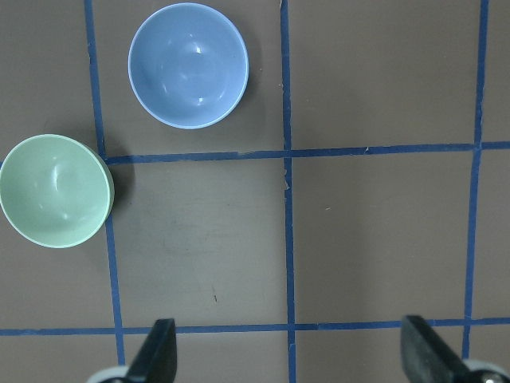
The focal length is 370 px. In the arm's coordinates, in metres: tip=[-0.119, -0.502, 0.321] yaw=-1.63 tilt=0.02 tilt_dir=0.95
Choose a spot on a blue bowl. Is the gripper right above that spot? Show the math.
Blue bowl: pixel (189, 65)
Going straight down, the gripper lands at: (272, 211)
Error right in the image ≈ -0.099 m
Error up in the image ≈ 0.185 m
Image right, in the arm's axes = (cos(yaw), sin(yaw)) = (cos(-1.63), sin(-1.63)) = (-0.059, -0.998)
Image up, in the arm's axes = (-sin(yaw), cos(yaw)) = (0.998, -0.059)
Move = error right × image right + error up × image up = -0.099 × (-0.059, -0.998) + 0.185 × (0.998, -0.059) = (0.190, 0.088) m
New position = tip + move = (-0.119, -0.502) + (0.190, 0.088) = (0.071, -0.414) m
Length of the move = √(0.190² + 0.088²) = 0.209 m
Lined up (within 0.02 m)? 0.209 ≥ 0.02, so no
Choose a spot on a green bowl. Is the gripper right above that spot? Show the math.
Green bowl: pixel (54, 190)
Going straight down, the gripper lands at: (272, 211)
Error right in the image ≈ -0.281 m
Error up in the image ≈ 0.033 m
Image right, in the arm's axes = (cos(yaw), sin(yaw)) = (cos(-1.63), sin(-1.63)) = (-0.059, -0.998)
Image up, in the arm's axes = (-sin(yaw), cos(yaw)) = (0.998, -0.059)
Move = error right × image right + error up × image up = -0.281 × (-0.059, -0.998) + 0.033 × (0.998, -0.059) = (0.050, 0.278) m
New position = tip + move = (-0.119, -0.502) + (0.050, 0.278) = (-0.069, -0.224) m
Length of the move = √(0.050² + 0.278²) = 0.282 m
Lined up (within 0.02 m)? 0.282 ≥ 0.02, so no
